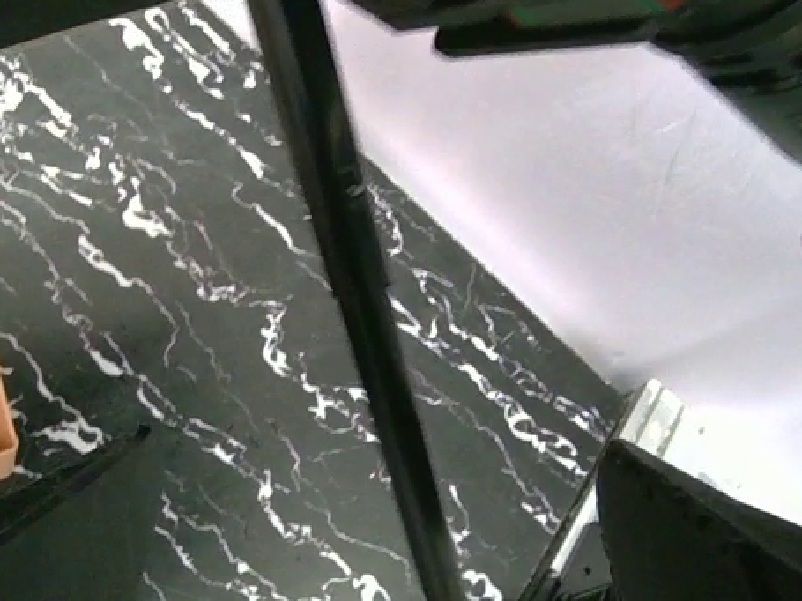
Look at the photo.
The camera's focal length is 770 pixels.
Operator: How far to the side of the end effector does the thin dark shaft at pixel [328, 173] lie?
Robot: left 0.6 cm
Operator: Teleop check — nudging the hand 2 cm forward, would it still be short of the thin dark shaft at pixel [328, 173]?
Robot: no
